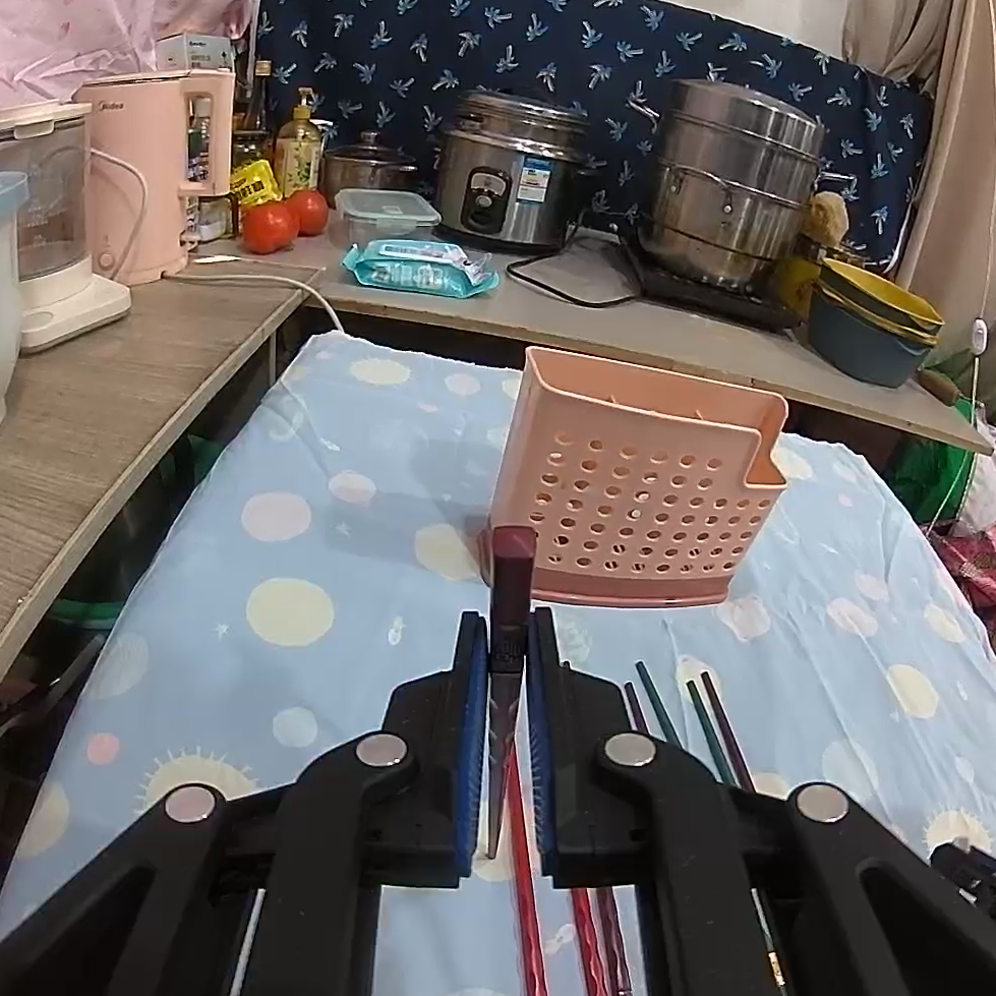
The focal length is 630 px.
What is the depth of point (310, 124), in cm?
98.7
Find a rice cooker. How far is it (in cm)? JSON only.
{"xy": [512, 157], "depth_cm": 90.7}
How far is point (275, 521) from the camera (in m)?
0.409
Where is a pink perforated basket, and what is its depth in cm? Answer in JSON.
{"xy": [642, 478], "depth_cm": 36.3}
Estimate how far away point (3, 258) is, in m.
0.300
